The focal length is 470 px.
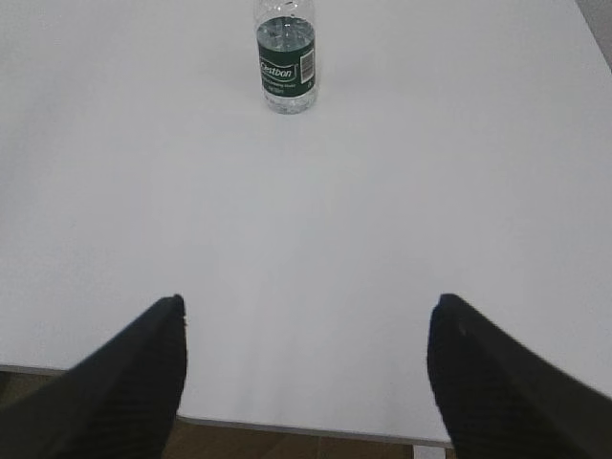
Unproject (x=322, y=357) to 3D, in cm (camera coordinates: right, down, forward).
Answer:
(1.0, 10.5, 34.1)

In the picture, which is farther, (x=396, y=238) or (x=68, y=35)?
(x=68, y=35)

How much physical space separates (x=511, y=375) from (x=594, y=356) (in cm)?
31.6

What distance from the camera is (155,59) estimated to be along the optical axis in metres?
0.568

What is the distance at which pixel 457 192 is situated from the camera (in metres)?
0.432

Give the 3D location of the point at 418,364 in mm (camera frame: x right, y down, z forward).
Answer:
(78, 108, 335)

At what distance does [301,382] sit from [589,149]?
35.7 centimetres

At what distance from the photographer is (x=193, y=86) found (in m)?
0.538

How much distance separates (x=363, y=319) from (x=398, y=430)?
0.079 metres

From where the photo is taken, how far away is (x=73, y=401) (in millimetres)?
72

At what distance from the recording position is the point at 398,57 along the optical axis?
1.862 ft

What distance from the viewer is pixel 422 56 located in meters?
0.568

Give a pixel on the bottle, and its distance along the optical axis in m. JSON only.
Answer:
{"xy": [285, 59], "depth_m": 0.457}

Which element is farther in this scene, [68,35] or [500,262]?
[68,35]

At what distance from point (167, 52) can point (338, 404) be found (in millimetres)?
458

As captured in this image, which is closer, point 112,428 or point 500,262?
point 112,428

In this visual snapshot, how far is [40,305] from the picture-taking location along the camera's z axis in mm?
372

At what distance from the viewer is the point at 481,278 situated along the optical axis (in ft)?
1.235
